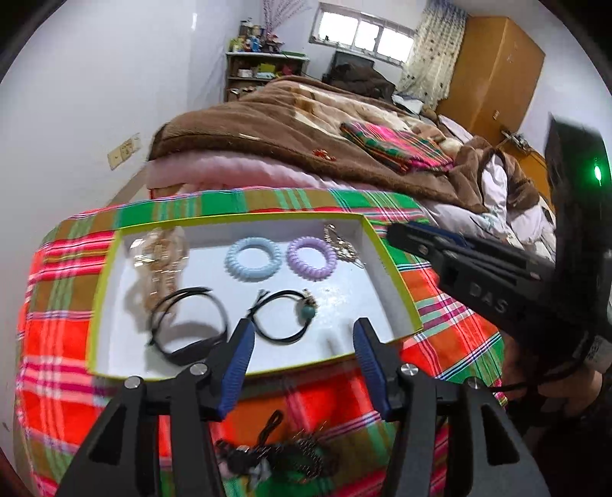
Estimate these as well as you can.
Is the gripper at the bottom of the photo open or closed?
Open, with its jaws apart
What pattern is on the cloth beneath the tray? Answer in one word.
Plaid
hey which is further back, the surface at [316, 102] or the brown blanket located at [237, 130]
surface at [316, 102]
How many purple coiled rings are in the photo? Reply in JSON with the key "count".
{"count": 1}
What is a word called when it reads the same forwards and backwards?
A word that reads the same in both directions is called a palindrome.
